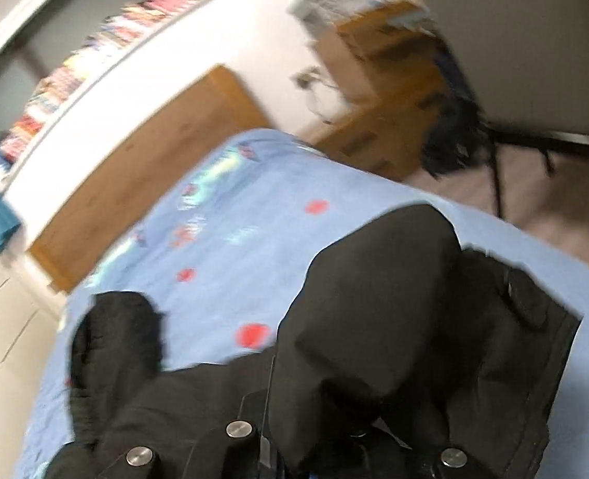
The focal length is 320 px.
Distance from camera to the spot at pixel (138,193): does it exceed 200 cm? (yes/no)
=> No.
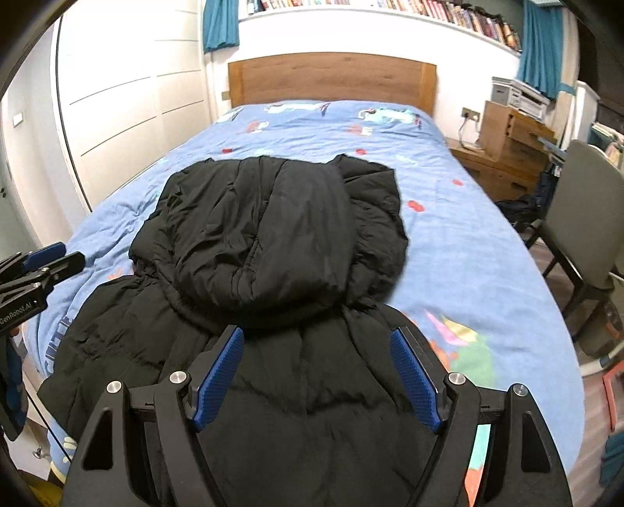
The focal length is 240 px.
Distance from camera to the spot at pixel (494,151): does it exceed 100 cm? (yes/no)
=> Yes.
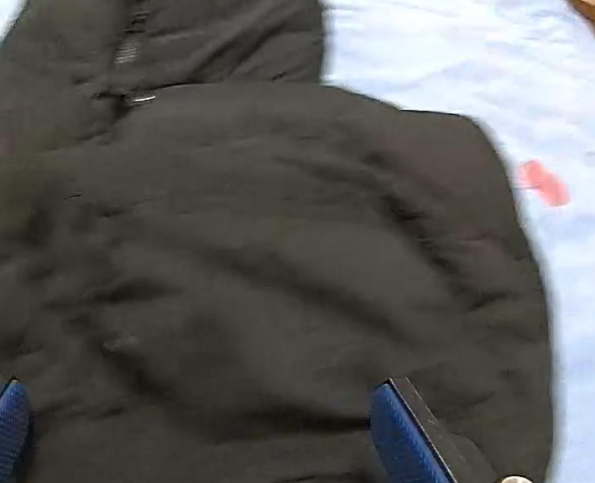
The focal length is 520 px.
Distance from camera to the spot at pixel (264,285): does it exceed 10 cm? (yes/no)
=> Yes.
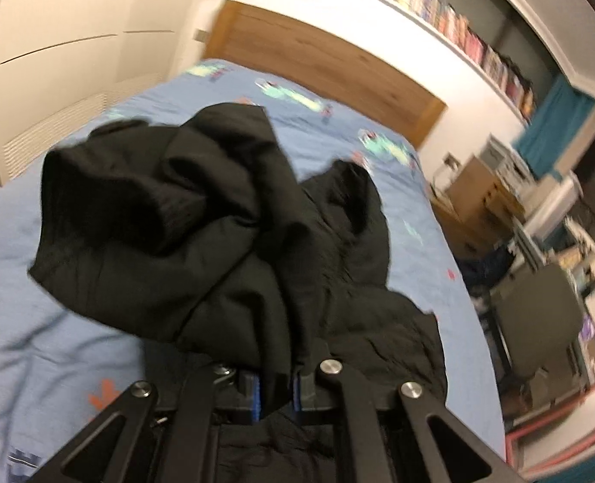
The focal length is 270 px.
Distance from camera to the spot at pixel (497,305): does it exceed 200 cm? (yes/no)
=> No.
